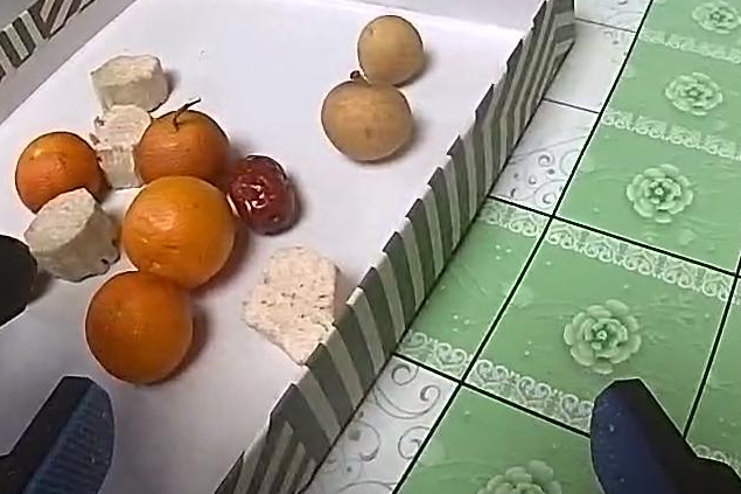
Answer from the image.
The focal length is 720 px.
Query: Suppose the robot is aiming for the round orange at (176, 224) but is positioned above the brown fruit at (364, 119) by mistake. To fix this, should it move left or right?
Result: left
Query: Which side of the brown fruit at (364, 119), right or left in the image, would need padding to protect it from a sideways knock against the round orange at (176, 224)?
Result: left
